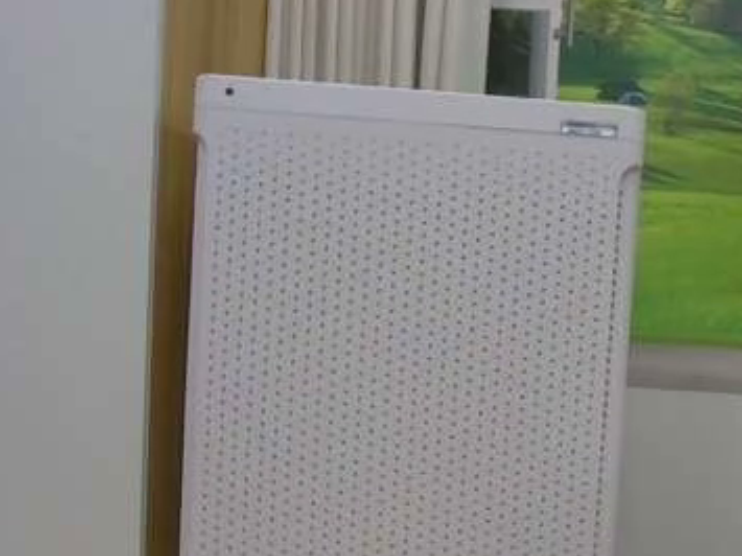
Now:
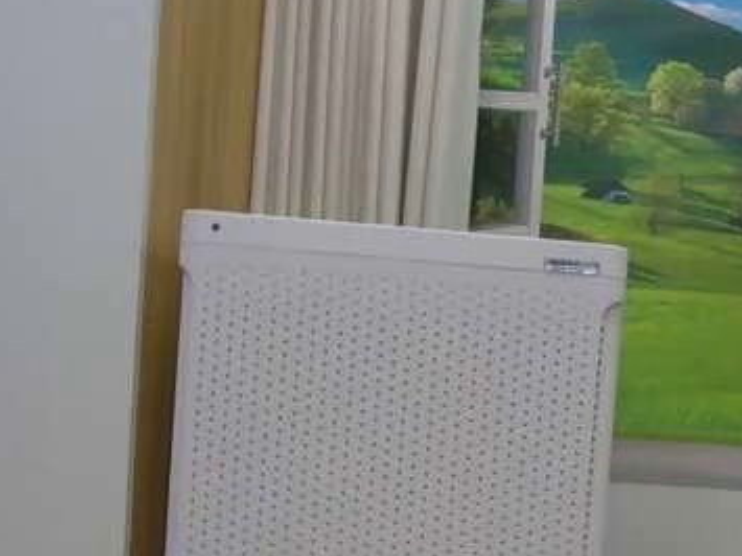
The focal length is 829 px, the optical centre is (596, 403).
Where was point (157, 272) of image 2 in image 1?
[171, 146]
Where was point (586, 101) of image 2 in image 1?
[600, 0]
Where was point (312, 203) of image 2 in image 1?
hidden
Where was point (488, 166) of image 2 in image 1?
[501, 69]
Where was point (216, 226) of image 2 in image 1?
[230, 91]
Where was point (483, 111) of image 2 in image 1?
[496, 11]
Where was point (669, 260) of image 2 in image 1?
[685, 161]
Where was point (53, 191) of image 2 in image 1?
[65, 60]
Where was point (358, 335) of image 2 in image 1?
[374, 200]
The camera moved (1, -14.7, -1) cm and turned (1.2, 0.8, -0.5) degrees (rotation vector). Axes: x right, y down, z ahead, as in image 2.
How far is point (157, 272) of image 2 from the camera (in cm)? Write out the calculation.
Match in image 1: (171, 146)
Lens distortion: small
Without the rotation = (171, 146) rotated by (-1.2, -0.8, 0.5) degrees = (161, 159)
Shift in y = 159 - 272 = -113 px
Pixels from centre = 159 - 403 = -244 px
Depth = (focal length · move down - pixels from centre · move ahead) / shift = (829 · (-14.7) - (-244) · (-1)) / (-113) = (-12186.3 - 244) / (-113) = -12430.3 / (-113) = 110.0 cm
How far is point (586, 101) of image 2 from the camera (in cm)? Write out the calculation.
Match in image 1: (600, 0)
Lens distortion: small
Without the rotation = (600, 0) rotated by (-1.2, -0.8, 0.5) degrees = (592, 21)
Shift in y = 21 - 101 = -80 px
Pixels from centre = 21 - 403 = -382 px
Depth = (focal length · move down - pixels from centre · move ahead) / shift = (829 · (-14.7) - (-382) · (-1)) / (-80) = (-12186.3 - 382) / (-80) = -12568.3 / (-80) = 157.1 cm
